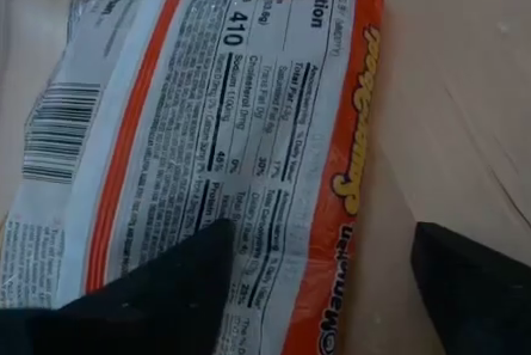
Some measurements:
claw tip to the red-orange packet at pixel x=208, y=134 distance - 4.5 centimetres
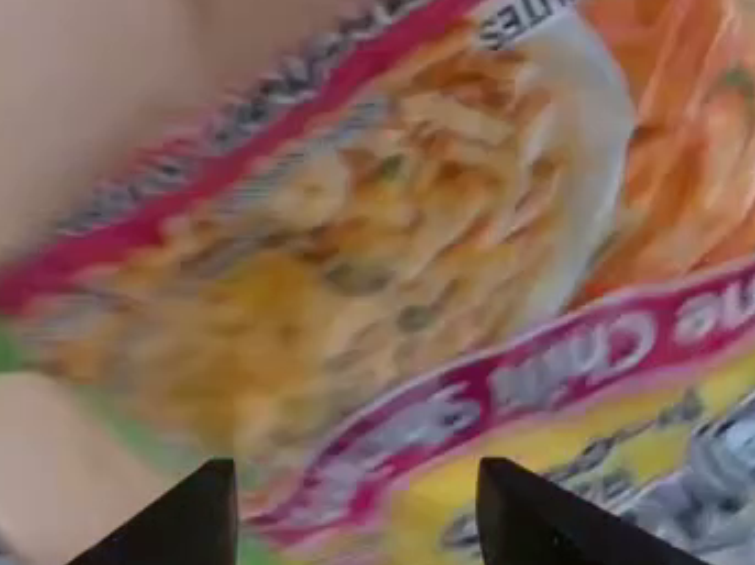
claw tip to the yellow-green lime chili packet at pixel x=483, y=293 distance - 3.5 centimetres
